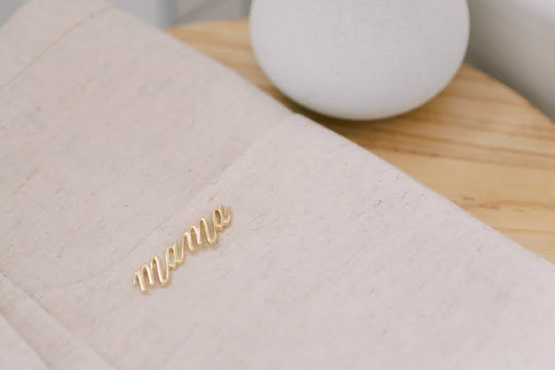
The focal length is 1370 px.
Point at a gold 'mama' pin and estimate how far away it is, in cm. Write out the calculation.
Pixel: (180, 249)
Edge pixels: (135, 286), (229, 210)
Size in the image = sqrt((229 - 135)^2 + (286 - 210)^2) = 121 px
Physical size: about 4.8 cm
Distance from the camera = focal length * physical size / size in the image = 1370 * 4.8 / 121 = 54.3 cm
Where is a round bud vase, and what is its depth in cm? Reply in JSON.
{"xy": [358, 21], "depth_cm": 60.9}
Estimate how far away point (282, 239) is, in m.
0.54
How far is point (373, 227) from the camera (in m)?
0.55
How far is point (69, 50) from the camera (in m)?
0.61
